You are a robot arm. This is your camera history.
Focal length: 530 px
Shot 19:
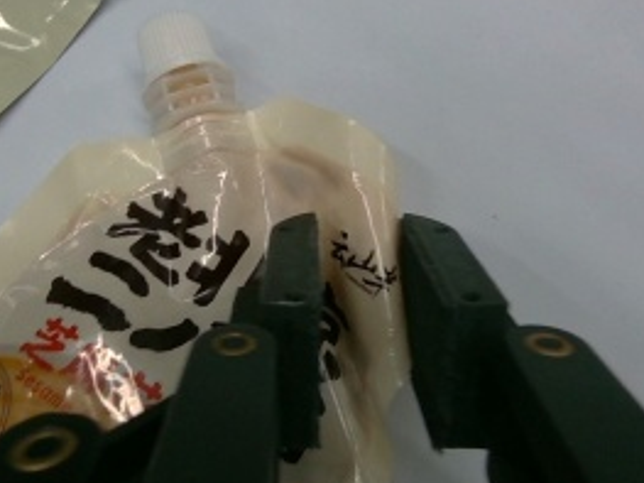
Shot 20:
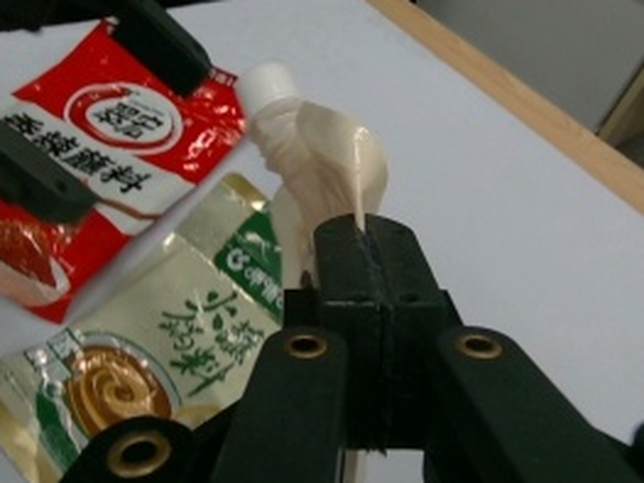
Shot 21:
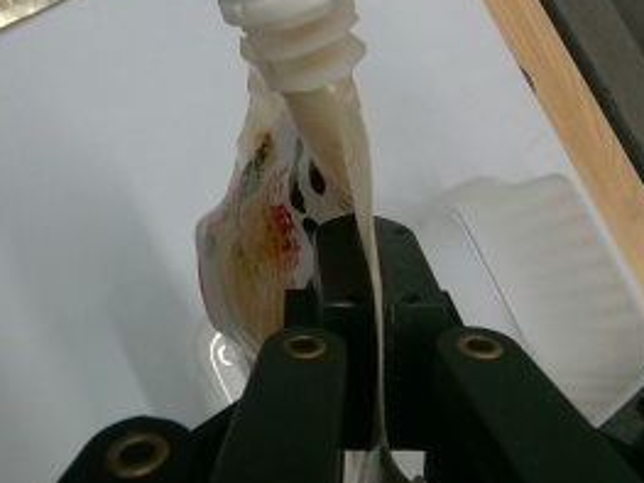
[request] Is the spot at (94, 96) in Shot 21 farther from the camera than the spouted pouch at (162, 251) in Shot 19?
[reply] yes
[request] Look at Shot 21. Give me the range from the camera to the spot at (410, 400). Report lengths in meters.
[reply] 0.080 m
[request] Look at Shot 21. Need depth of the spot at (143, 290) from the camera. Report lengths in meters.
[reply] 0.300 m
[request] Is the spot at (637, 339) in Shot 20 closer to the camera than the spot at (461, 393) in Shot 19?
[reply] no
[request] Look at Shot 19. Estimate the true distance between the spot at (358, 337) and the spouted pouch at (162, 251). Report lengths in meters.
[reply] 0.036 m
